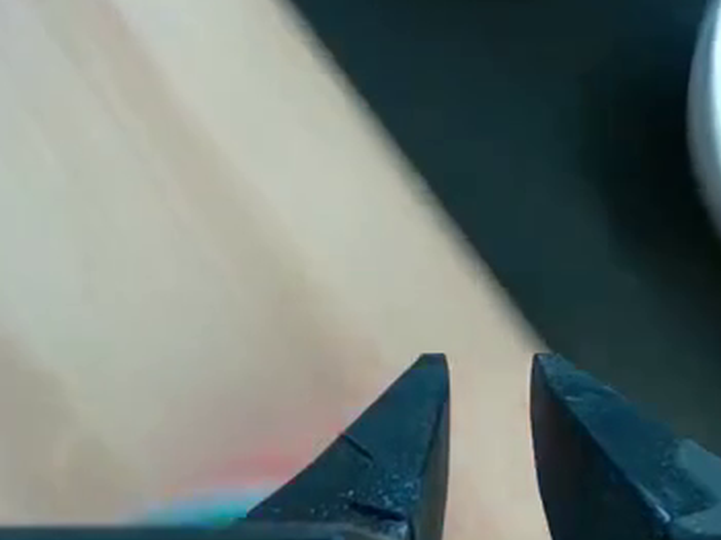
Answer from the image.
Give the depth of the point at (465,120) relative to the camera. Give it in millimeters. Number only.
238

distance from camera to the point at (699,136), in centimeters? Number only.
19.5

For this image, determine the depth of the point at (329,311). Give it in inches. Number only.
8.4

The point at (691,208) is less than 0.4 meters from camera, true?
yes

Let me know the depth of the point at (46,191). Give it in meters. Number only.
0.218

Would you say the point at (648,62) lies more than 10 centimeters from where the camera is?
yes

